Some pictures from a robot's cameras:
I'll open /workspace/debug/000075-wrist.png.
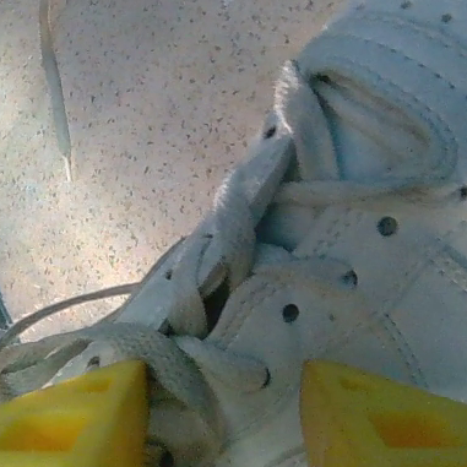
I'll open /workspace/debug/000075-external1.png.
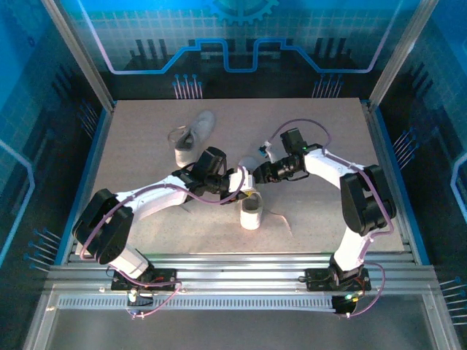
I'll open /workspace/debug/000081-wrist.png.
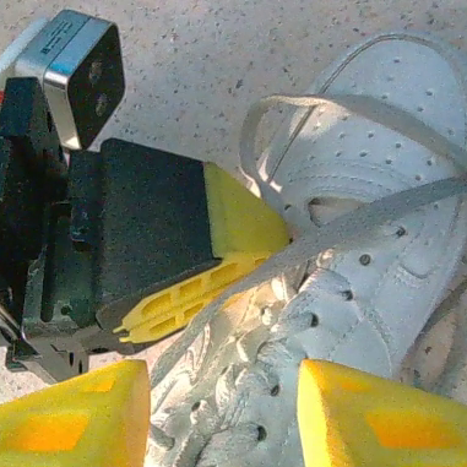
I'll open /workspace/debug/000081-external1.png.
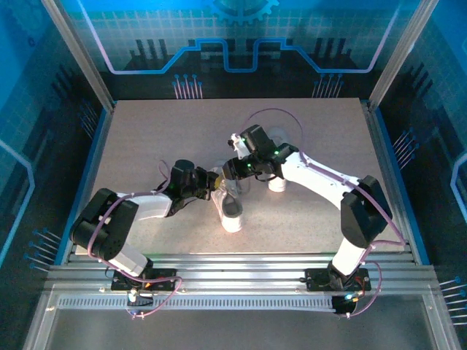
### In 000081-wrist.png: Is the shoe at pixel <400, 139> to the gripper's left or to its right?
Right.

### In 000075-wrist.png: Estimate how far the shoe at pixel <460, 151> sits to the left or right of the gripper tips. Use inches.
Right 1.6 inches.

